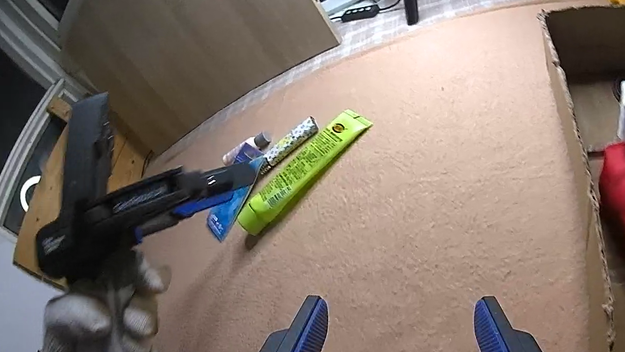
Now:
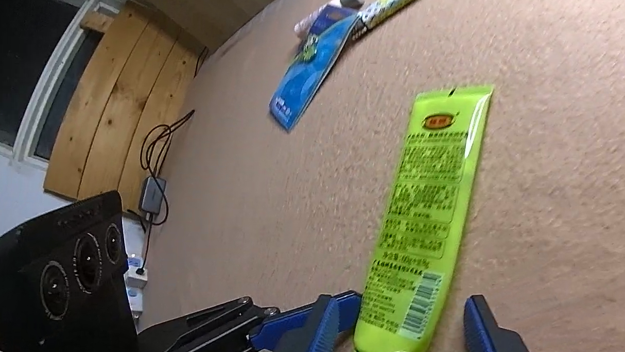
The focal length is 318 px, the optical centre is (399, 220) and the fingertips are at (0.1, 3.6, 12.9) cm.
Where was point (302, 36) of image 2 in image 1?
[228, 165]
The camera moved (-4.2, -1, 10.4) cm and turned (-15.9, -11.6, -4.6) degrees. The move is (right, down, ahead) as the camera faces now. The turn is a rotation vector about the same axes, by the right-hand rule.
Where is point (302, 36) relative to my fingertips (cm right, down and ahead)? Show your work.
Match in image 1: (228, 165)
Lens distortion: too large to triangulate
Depth by eye ~ 25.8 cm
Right of the camera ~ -9.3 cm
Down from the camera ~ -17.6 cm
From the fingertips = (right, down, depth) - fingertips = (-9.3, -17.6, 25.8) - (0.1, 3.6, 12.9) = (-9.4, -21.2, 12.9) cm
Between the fingers? no
